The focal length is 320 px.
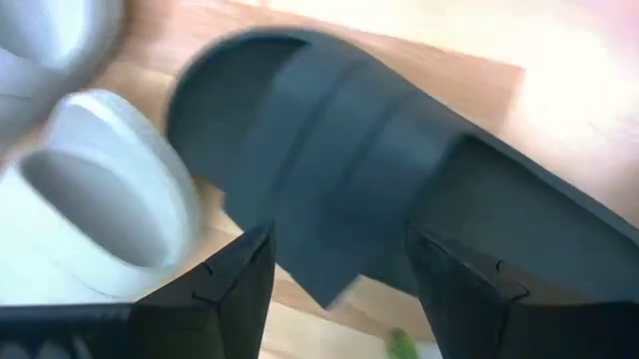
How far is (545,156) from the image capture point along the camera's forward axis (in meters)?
0.17

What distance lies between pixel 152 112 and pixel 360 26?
5.71 inches

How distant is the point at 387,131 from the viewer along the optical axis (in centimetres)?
13.4

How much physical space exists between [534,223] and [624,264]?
48 mm

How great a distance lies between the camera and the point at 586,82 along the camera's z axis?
158 mm

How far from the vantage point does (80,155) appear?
176 millimetres

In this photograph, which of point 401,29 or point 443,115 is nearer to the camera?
point 443,115

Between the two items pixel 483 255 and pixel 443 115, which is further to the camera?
pixel 443 115

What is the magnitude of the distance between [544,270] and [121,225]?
23.3 centimetres

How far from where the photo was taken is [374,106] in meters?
0.14

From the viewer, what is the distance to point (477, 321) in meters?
0.07

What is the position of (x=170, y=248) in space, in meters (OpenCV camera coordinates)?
(-0.085, 0.040, 0.188)

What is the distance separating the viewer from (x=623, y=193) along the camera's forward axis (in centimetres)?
16.9

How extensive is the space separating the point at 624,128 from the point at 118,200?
269 millimetres

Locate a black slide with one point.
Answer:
(339, 189)

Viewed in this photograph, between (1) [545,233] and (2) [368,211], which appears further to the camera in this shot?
(1) [545,233]

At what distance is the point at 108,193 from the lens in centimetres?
17.9

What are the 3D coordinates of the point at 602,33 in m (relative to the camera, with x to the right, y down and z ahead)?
(0.133, -0.068, 0.151)
